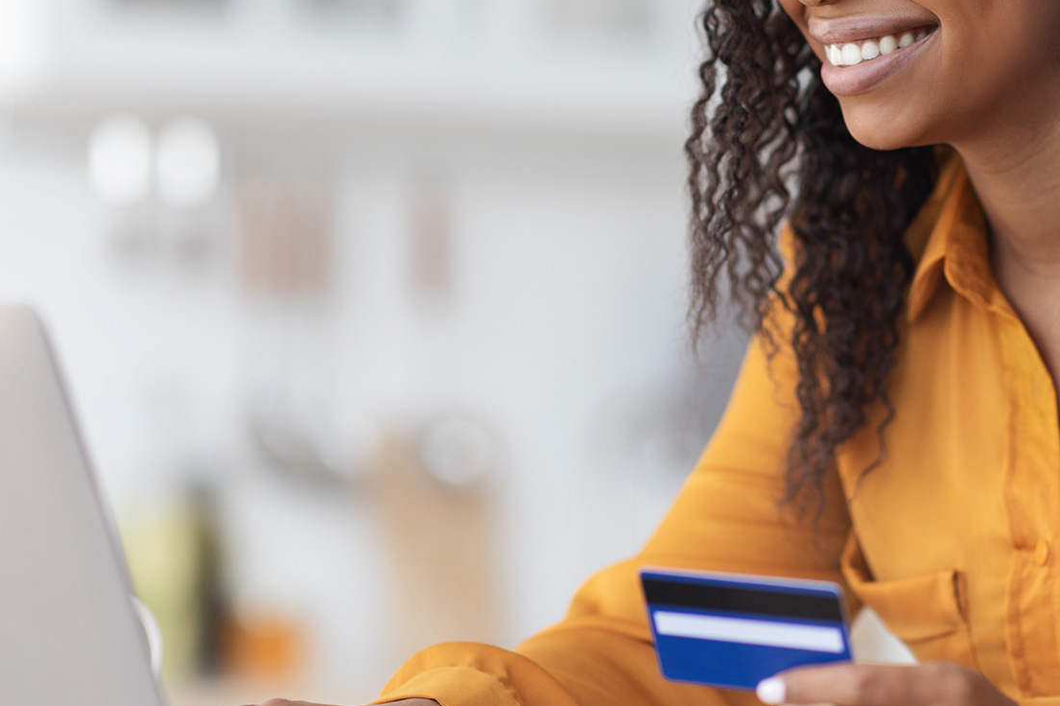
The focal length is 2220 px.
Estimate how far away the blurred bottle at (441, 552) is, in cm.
327.7
